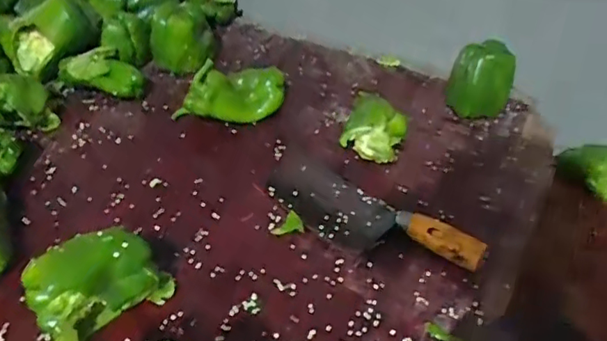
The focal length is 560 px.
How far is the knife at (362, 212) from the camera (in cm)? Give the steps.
Edge pixels: (274, 168), (477, 269)
Actual size across the view ≈ 24.6 cm
Size in the image = √((477 − 274)² + (269 − 168)²) = 227 px
Depth = focal length × actual size / size in the image = 560 × 24.6 / 227 = 60.7 cm
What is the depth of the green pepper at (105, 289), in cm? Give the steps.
Edge pixels: (28, 307), (151, 248)
Actual size across the view ≈ 12.3 cm
Size in the image = √((151 − 28)² + (307 − 248)²) = 136 px
Depth = focal length × actual size / size in the image = 560 × 12.3 / 136 = 50.6 cm
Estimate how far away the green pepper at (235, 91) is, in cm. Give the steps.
Edge pixels: (187, 90), (284, 94)
Actual size across the view ≈ 12.9 cm
Size in the image = √((284 − 187)² + (94 − 90)²) = 97 px
Depth = focal length × actual size / size in the image = 560 × 12.9 / 97 = 74.5 cm
